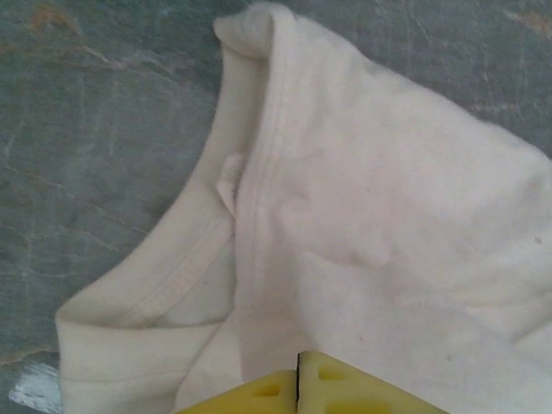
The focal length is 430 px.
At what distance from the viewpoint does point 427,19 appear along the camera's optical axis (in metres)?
0.21

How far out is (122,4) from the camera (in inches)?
7.32

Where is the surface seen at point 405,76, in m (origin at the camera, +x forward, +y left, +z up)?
(0.210, -0.064, 0.064)

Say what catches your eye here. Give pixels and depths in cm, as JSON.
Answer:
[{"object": "ribbed collar", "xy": [254, 187], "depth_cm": 19.0}]

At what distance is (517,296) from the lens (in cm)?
21.5

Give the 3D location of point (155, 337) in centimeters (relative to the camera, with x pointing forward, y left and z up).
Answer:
(18.2, 5.1, -5.5)

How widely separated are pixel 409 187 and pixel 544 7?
0.13m

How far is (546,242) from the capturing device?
0.691ft

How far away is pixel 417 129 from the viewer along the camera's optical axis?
0.655ft

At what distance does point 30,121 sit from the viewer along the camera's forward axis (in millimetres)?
178

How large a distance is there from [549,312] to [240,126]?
0.615 feet

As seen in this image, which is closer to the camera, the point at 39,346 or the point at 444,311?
the point at 39,346

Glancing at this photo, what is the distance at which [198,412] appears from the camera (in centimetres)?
6.9

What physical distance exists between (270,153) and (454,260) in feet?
0.34

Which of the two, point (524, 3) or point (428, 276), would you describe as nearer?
point (428, 276)

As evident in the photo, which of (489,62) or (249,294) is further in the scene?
(489,62)

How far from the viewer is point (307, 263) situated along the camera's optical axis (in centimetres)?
19.1

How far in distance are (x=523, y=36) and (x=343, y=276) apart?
0.531ft
